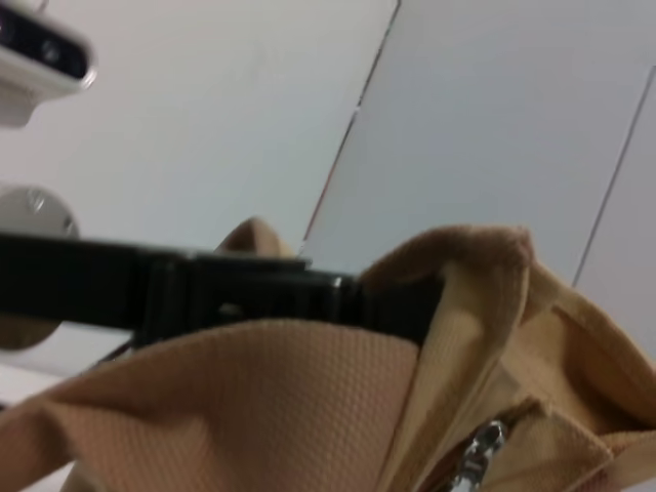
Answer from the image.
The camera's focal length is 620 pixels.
What distance separates the point at (252, 107) from the point at (216, 93) (centimeters)? Roughly is fine.
Answer:
5cm
Distance of the point at (242, 68) from the lens (centimeters)? Roughly is fine.
Answer:
78cm
I need to know which is nearer the camera, the point at (85, 129) or the point at (316, 63).
Answer:
The point at (85, 129)
How far away from the viewer does the point at (213, 75) sit (centimeters)? Roughly is fine.
Answer:
75cm
Tell me the distance between the point at (178, 60) and the point at (316, 63). Give it in centimeters. Roughly is fine.
Answer:
20cm
